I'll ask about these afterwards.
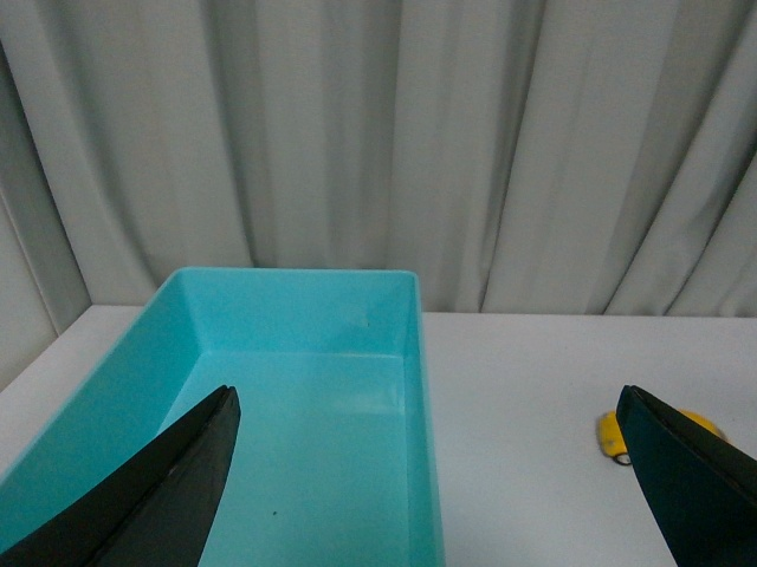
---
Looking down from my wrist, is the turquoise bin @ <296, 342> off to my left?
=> yes
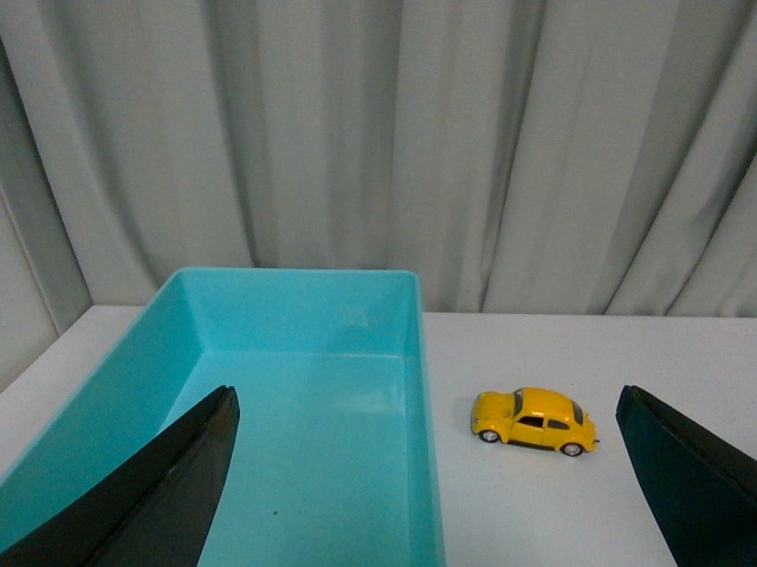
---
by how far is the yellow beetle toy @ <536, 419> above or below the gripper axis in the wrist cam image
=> 222 millimetres down.
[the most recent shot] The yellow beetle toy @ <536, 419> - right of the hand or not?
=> yes
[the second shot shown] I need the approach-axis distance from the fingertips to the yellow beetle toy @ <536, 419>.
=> About 210 millimetres.
